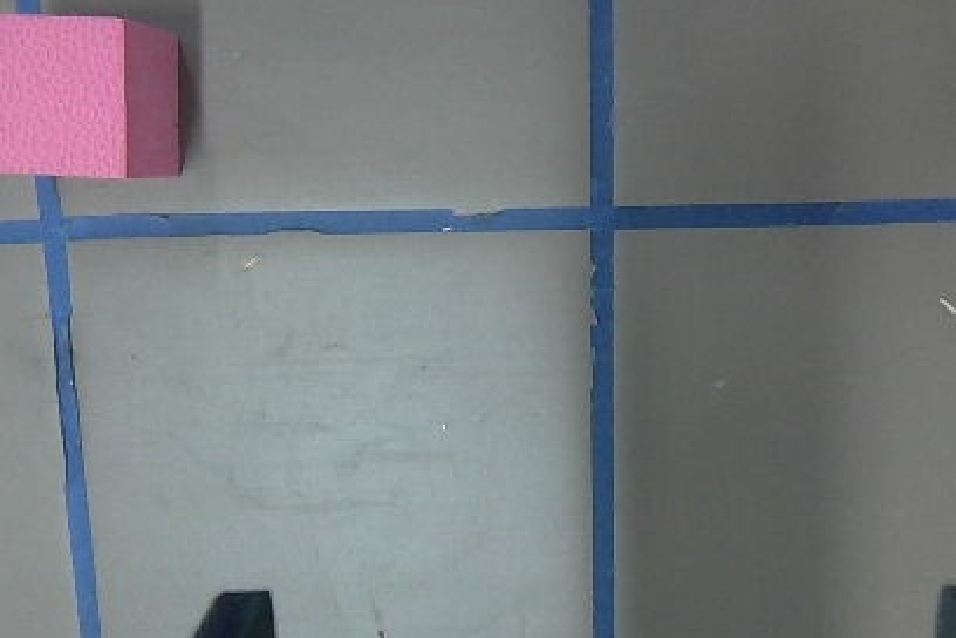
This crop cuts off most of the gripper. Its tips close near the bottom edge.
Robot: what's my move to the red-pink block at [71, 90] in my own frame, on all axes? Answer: It's 7.3 in left, 3.1 in up and 10.5 in forward.
